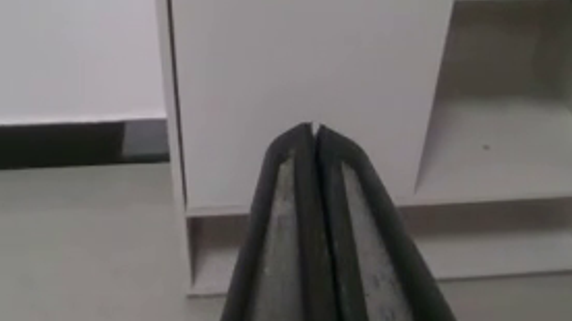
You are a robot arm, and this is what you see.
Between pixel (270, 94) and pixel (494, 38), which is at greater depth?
pixel (494, 38)

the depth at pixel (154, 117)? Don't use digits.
one hundred six centimetres

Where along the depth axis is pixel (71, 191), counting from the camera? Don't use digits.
one hundred four centimetres

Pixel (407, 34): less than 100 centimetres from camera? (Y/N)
Y

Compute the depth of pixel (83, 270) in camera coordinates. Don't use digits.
ninety-three centimetres

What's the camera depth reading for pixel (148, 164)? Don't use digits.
one hundred ten centimetres

